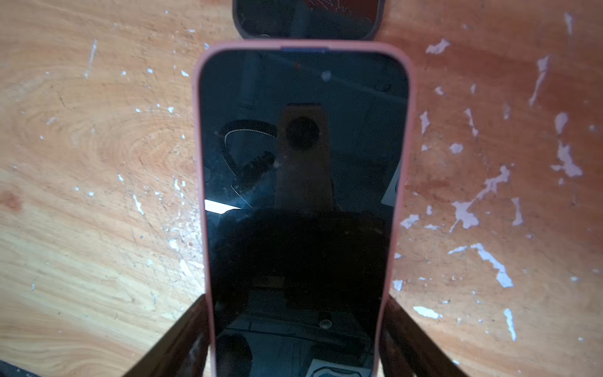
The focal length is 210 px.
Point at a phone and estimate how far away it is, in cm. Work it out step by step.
Location: (264, 19)
Opposite edges: (233, 19), (380, 19)
Size in the image = 380 - 233 = 147 px
Physical size ≈ 7.5 cm
Distance = focal length * physical size / size in the image = 210 * 7.5 / 147 = 10.7 cm
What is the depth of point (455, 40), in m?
0.11
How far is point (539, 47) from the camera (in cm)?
10.5
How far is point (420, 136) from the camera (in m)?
0.12
